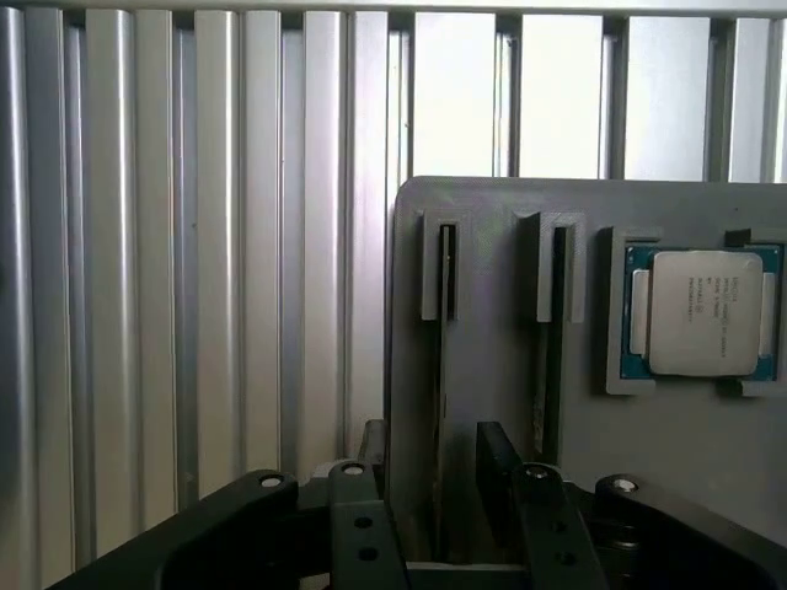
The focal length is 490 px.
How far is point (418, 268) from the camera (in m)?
0.18
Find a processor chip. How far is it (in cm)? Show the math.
Location: (706, 291)
Endpoints: (702, 375), (708, 251)
Apparent size = √((708 - 702)² + (375 - 251)²) = 124 px
True size ≈ 4.2 cm
Depth = focal length × true size / apparent size = 490 × 4.2 / 124 = 16.6 cm
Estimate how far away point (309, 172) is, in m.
0.18
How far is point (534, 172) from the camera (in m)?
0.18
